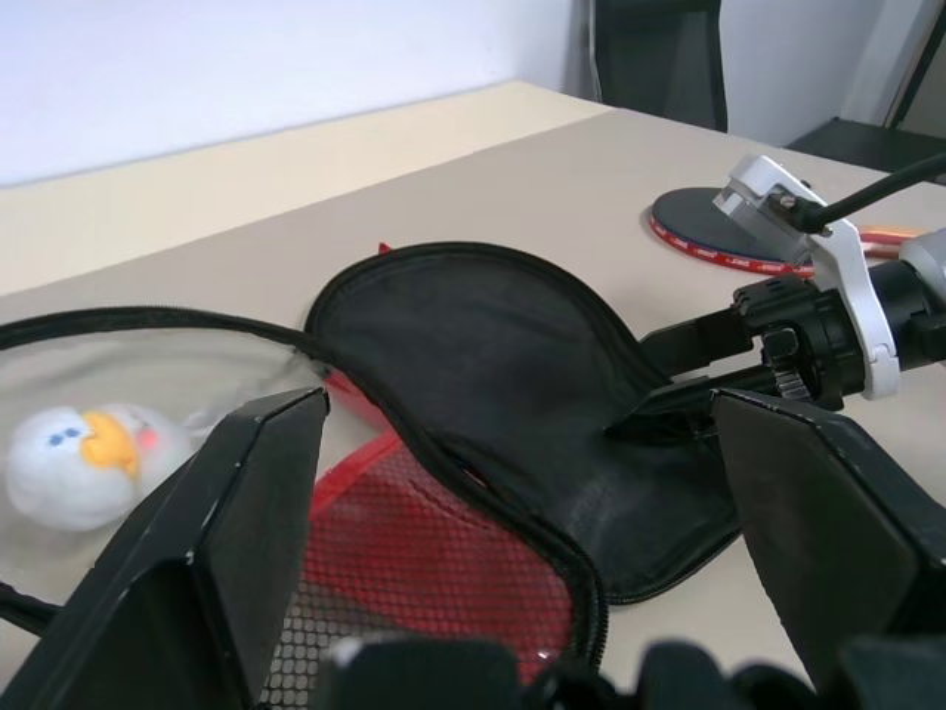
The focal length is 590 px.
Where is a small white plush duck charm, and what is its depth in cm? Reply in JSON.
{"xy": [80, 466], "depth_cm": 22.0}
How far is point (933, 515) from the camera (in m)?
0.062
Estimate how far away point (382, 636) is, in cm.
4.9
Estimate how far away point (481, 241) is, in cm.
41.4
